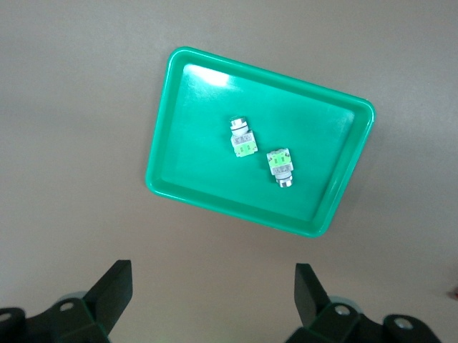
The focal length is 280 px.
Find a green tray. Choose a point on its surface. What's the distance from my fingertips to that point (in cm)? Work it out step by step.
Where the fingertips would meet: pixel (213, 279), depth ≈ 16.4 cm
Green tray: pixel (323, 124), depth ≈ 46.9 cm
Forward = object depth − fingertip depth = 46.9 − 16.4 = 30.5 cm
Right of the fingertips ≈ 16.7 cm
Down from the fingertips ≈ -14.7 cm
Straight-line distance = √(forward² + right² + down²) = √(30.5² + 16.7² + (-14.7)²) = 37.8 cm
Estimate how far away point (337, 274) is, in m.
0.558
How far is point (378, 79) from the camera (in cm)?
44.4
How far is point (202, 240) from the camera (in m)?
0.550
